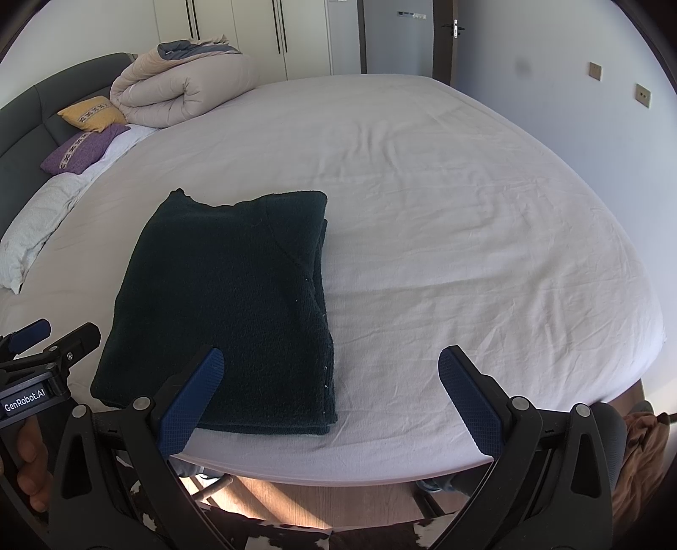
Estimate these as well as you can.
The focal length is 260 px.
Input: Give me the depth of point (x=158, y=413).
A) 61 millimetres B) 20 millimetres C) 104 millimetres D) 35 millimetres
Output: A
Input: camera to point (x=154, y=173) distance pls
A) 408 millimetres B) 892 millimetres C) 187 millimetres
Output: A
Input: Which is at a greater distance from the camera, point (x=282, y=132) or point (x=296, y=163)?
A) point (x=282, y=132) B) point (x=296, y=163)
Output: A
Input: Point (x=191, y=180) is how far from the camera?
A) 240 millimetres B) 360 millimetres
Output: B
